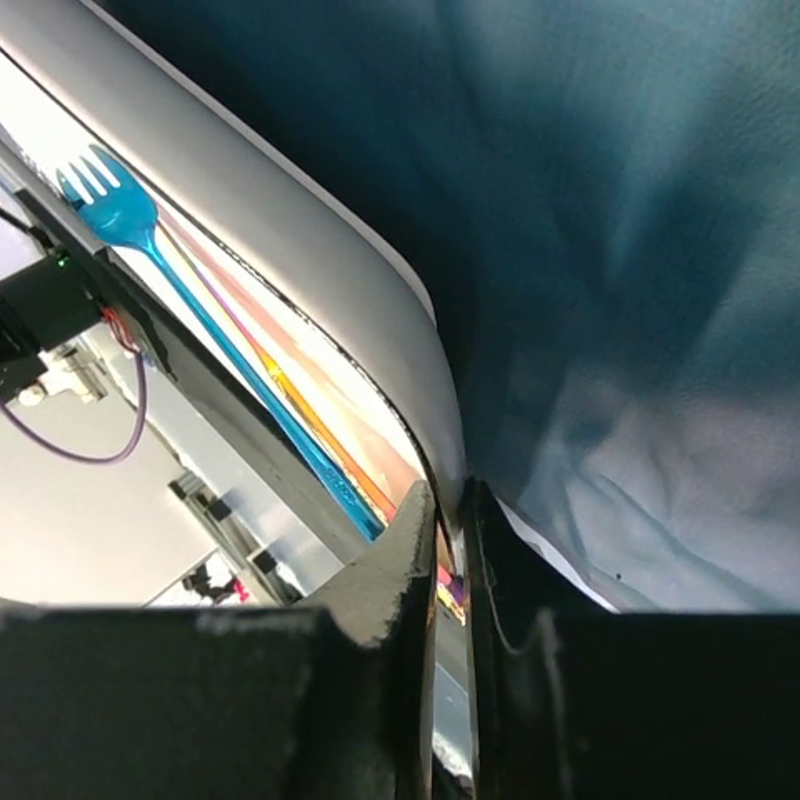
What's the horizontal offset of the fork @ column 122, row 212 from the tool tip in this view (millimeters)?

111 left

After a 50 mm push forward along its pointing axis, is the end effector still shy of the fork @ column 122, row 212? Reply YES or NO.

YES

